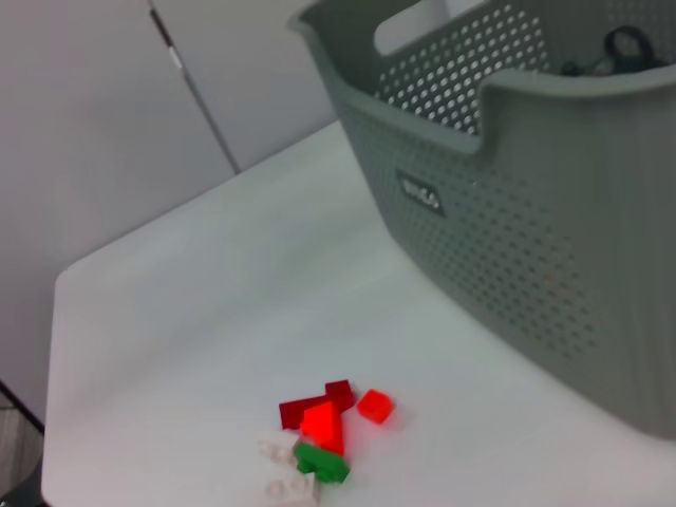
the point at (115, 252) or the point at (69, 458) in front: the point at (69, 458)
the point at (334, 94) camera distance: 427 mm
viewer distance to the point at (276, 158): 791 mm
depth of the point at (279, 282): 561 mm
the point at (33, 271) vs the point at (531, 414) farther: the point at (33, 271)
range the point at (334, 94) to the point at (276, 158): 372 mm
